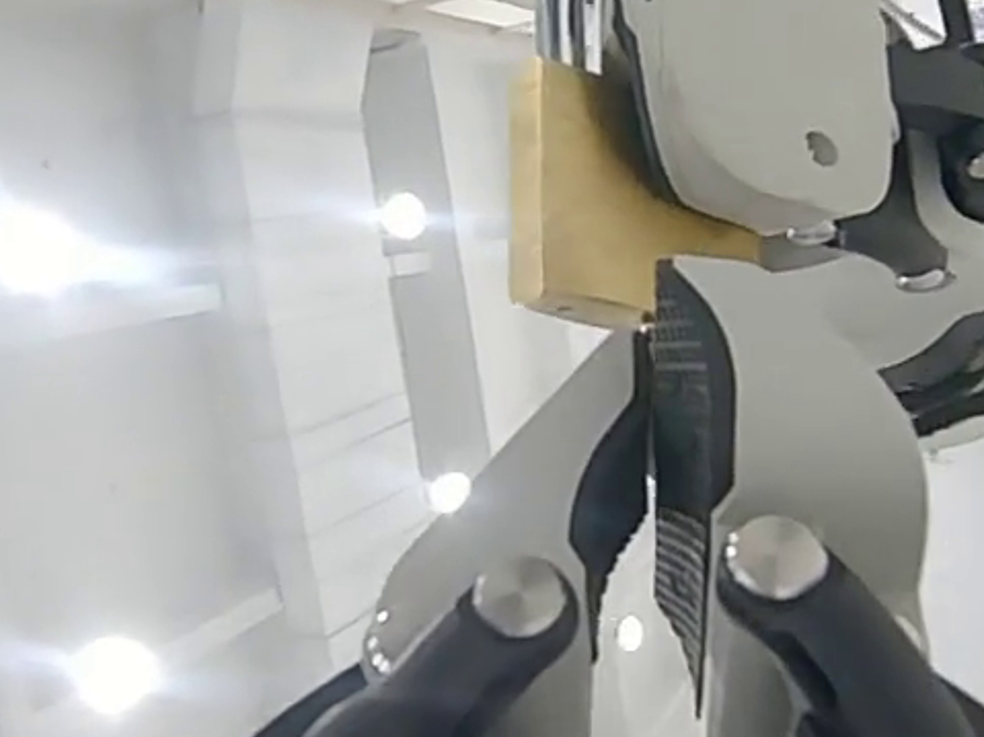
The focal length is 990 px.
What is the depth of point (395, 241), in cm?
476.3
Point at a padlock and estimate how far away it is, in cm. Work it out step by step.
Position in the image: (574, 194)
Edges: (513, 302), (634, 170)
Apparent size = sqrt((634 - 513)^2 + (302 - 170)^2) = 179 px
Actual size: about 3.0 cm
Depth = focal length * actual size / apparent size = 990 * 3.0 / 179 = 16.6 cm
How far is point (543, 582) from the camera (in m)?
0.098
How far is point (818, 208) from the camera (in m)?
0.163
